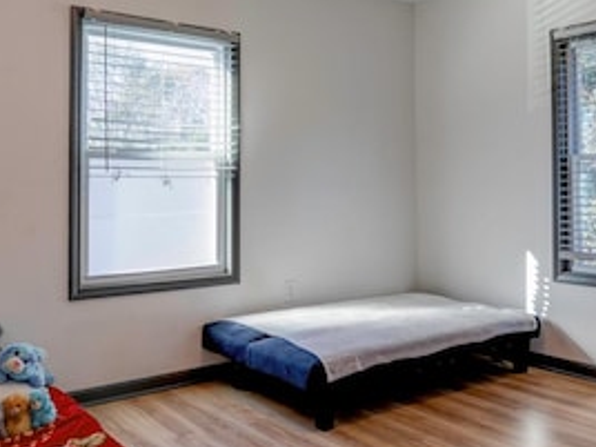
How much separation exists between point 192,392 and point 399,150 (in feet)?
7.43

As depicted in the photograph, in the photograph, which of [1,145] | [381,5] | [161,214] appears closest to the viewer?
[1,145]

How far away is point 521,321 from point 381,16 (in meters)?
2.28

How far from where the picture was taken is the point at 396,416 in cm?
338

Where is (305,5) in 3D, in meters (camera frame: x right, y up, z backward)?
(0.05, 1.43, -4.22)

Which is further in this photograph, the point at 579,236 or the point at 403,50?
the point at 403,50

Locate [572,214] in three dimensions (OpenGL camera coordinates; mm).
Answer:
(1613, 65, -3948)

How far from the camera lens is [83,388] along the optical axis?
11.2 feet

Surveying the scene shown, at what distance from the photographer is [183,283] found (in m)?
3.75

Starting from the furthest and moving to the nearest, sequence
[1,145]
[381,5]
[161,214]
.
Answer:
[381,5] > [161,214] > [1,145]

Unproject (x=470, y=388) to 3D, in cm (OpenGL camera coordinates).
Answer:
(96, -91, -383)

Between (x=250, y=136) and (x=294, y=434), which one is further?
(x=250, y=136)

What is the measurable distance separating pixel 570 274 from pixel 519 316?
0.39 metres

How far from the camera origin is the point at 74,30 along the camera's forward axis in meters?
3.26

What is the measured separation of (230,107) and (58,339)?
158cm

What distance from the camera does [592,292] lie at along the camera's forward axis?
388cm

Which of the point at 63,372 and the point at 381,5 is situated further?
the point at 381,5

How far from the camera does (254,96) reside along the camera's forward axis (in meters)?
3.99

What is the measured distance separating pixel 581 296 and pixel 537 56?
57.6 inches

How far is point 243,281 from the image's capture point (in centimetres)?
401

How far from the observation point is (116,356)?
11.6ft

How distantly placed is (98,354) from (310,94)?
2.04 meters

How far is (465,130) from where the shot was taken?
451 centimetres
